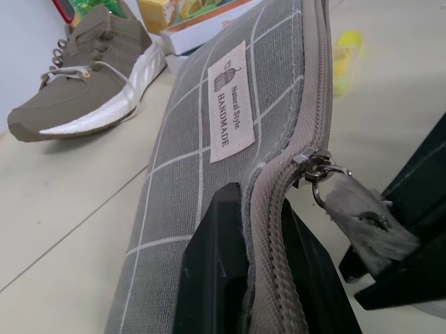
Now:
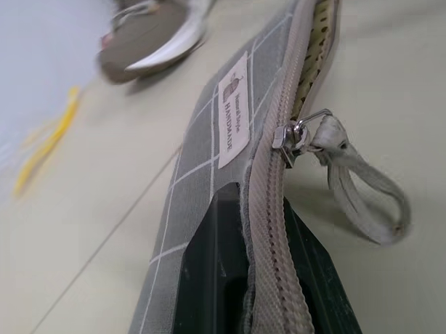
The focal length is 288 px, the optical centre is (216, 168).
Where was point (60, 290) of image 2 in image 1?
out of view
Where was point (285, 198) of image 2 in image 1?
on the gripper
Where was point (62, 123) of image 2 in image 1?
out of view
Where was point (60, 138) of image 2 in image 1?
out of view
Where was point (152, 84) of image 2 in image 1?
[70, 149]
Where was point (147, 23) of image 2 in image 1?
[75, 89]
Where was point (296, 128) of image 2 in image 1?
moved
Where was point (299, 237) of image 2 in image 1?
on the gripper
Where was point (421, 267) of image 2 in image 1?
out of view
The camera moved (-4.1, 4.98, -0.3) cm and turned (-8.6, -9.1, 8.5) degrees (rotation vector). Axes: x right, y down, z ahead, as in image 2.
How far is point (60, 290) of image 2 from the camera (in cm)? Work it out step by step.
Same point in image 1: out of view, so can't triangulate
Depth by eye ≈ 18.2 cm
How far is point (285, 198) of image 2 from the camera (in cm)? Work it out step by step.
Same point in image 1: it moves with the camera, so can't triangulate
Depth by eye ≈ 7.2 cm
